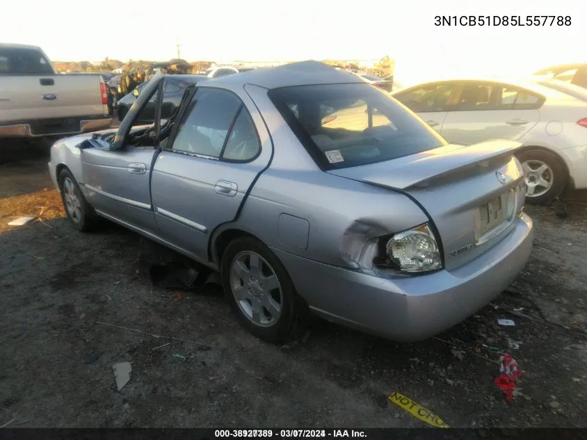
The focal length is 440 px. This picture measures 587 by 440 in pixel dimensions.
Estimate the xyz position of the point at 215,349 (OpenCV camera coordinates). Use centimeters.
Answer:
(-49, 83, 279)

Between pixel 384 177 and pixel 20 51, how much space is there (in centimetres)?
887

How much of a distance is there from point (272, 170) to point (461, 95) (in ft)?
14.3

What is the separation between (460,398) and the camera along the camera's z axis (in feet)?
7.67

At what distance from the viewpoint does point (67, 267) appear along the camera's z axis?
399 cm

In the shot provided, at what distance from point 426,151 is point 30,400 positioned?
8.96 ft

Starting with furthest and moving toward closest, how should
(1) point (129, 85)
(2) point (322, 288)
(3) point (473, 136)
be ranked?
1. (1) point (129, 85)
2. (3) point (473, 136)
3. (2) point (322, 288)

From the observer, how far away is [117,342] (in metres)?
2.88

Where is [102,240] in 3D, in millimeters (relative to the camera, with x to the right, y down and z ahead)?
(-2003, 219, 4599)

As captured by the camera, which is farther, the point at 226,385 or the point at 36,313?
the point at 36,313

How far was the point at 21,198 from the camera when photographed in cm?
609

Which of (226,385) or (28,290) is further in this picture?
(28,290)

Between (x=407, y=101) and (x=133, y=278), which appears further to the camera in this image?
(x=407, y=101)

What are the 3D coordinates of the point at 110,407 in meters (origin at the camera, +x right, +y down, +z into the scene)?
(-0.97, 1.00, 2.32)

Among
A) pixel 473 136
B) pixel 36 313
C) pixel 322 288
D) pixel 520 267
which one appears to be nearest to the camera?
pixel 322 288

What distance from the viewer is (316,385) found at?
2461mm

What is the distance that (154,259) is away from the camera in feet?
12.1

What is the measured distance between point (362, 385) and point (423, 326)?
1.96ft

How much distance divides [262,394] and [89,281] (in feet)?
6.84

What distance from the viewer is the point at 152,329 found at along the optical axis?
3020 mm

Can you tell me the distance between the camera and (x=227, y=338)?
114 inches

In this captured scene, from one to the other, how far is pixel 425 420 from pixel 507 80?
15.9 feet

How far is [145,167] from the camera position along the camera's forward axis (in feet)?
11.2
